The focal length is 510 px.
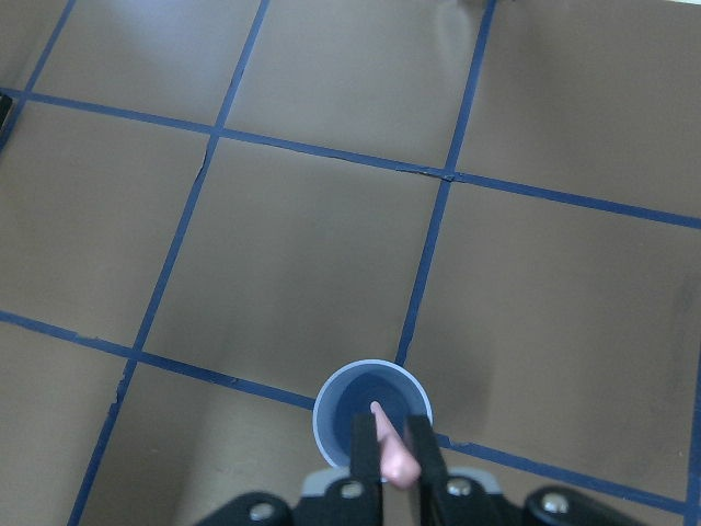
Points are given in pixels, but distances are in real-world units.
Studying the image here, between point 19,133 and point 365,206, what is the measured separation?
0.396 meters

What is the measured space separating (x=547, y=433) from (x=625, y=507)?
7.8 centimetres

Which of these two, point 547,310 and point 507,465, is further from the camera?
point 547,310

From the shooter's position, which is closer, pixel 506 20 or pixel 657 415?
pixel 657 415

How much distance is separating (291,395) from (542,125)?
1.130ft

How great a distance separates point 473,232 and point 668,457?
239 millimetres

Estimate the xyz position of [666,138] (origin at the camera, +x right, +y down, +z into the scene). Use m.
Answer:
(0.288, -0.113, 0.469)

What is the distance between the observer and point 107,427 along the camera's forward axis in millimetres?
456

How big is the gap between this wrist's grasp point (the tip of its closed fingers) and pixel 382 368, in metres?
0.206

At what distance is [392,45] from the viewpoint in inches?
20.86

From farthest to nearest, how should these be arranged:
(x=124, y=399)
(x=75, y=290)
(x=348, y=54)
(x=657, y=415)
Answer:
(x=348, y=54) → (x=75, y=290) → (x=124, y=399) → (x=657, y=415)

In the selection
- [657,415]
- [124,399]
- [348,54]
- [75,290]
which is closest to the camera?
[657,415]

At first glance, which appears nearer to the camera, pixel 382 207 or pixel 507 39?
pixel 382 207

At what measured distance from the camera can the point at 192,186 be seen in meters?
0.512

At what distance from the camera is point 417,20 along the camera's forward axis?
535 millimetres

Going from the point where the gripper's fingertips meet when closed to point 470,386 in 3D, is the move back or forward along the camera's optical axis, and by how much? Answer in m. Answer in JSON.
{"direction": "forward", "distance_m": 0.271}

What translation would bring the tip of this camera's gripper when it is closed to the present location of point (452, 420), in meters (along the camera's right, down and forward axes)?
(0.070, 0.075, 0.265)

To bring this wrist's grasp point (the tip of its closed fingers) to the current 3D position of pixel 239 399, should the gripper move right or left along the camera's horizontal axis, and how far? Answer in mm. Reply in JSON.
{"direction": "left", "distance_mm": 115}

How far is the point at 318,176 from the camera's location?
0.499 meters

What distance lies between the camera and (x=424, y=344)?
444mm

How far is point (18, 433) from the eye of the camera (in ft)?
1.522

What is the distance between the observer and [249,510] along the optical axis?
0.104m

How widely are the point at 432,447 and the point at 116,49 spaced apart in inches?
23.48

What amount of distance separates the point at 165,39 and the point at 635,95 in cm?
49.6

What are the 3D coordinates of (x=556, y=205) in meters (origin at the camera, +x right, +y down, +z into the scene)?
(0.183, -0.050, 0.464)

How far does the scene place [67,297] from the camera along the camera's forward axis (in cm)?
49.5

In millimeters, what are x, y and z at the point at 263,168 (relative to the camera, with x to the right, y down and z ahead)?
(-94, -92, 508)
